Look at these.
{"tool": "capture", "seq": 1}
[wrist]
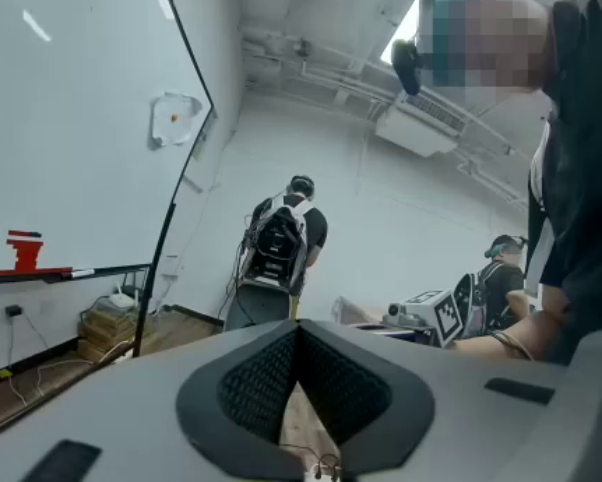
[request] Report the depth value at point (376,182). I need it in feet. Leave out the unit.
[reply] 8.8
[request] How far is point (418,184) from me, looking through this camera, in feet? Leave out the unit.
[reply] 9.1
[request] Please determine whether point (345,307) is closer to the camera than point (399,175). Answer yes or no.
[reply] Yes
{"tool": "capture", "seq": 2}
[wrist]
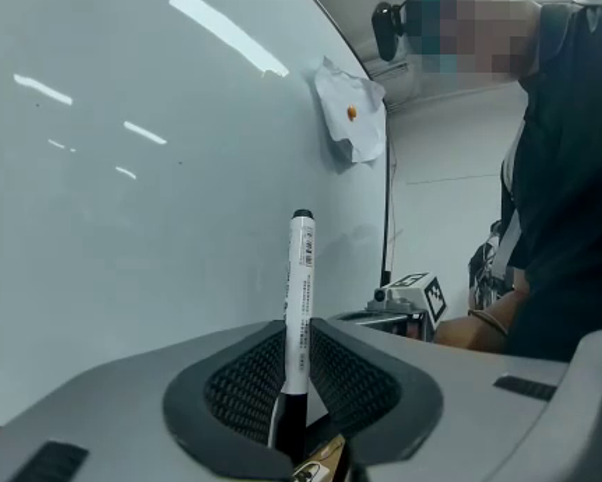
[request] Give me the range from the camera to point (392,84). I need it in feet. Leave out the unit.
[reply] 5.9
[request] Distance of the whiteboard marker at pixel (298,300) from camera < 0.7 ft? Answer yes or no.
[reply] Yes
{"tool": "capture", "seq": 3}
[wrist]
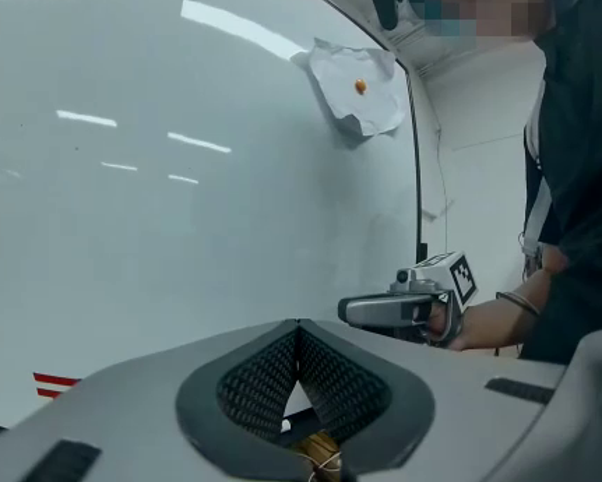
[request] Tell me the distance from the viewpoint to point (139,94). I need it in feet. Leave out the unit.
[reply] 0.6
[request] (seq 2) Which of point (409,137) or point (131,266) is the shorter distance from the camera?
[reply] point (131,266)
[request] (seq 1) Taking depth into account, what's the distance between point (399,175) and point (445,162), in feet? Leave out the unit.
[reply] 3.1
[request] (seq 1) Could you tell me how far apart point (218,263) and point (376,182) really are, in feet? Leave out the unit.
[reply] 7.4
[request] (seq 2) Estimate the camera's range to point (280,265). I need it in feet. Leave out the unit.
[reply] 0.9
